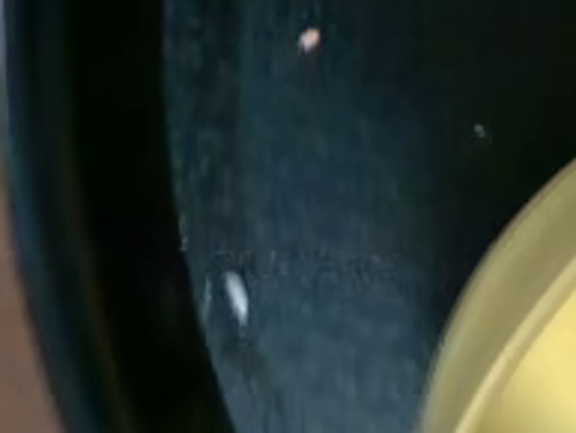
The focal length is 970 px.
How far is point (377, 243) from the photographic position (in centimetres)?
14.2

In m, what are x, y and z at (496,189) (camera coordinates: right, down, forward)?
(0.030, -0.004, 0.138)

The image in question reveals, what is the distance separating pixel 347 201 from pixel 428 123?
16 mm

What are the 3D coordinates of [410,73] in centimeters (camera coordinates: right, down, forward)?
(1.8, -2.0, 13.5)

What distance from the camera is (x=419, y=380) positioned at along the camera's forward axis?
5.76 inches

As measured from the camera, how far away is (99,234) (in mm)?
138

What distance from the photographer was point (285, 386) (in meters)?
0.15

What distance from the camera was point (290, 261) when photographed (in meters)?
0.14

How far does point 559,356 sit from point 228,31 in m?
0.06

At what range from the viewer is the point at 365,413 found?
148 millimetres

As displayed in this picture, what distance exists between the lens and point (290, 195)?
0.463 feet

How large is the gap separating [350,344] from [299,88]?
3.9 cm

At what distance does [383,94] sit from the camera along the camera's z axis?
0.447ft

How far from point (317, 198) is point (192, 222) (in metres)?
0.02

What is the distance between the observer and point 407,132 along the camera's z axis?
5.40 inches

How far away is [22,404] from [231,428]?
33 mm

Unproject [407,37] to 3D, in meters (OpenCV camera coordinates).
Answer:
(0.017, -0.025, 0.134)

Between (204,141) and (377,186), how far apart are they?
0.084 feet
